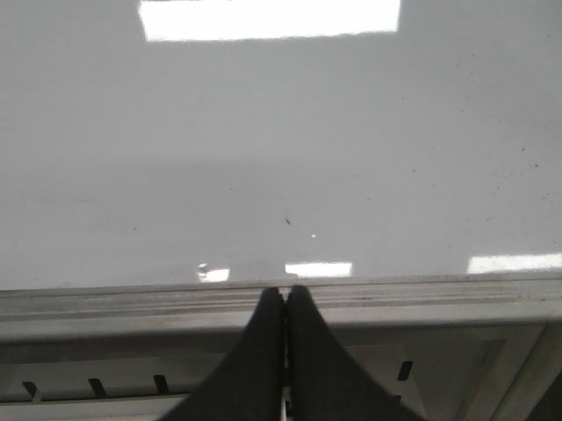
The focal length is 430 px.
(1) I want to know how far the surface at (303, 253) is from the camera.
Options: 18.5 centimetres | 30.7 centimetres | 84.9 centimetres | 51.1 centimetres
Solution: 18.5 centimetres
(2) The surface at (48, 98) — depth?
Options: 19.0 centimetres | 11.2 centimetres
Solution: 19.0 centimetres
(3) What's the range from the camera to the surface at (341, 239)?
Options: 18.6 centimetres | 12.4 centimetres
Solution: 18.6 centimetres
